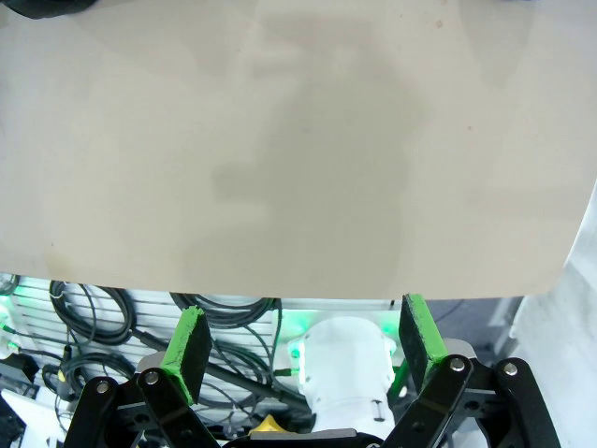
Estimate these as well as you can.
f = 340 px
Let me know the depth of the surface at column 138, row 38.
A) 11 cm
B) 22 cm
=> B
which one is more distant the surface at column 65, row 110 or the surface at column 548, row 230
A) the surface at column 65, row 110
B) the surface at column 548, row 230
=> B
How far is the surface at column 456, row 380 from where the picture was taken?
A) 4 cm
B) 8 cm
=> B
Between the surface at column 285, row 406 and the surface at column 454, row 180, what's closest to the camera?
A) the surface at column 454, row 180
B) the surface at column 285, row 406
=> A
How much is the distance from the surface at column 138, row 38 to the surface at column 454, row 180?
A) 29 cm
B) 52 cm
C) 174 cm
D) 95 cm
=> A
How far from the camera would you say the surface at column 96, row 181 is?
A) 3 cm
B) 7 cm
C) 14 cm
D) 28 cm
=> D
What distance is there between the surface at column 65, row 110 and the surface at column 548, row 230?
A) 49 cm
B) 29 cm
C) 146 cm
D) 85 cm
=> A
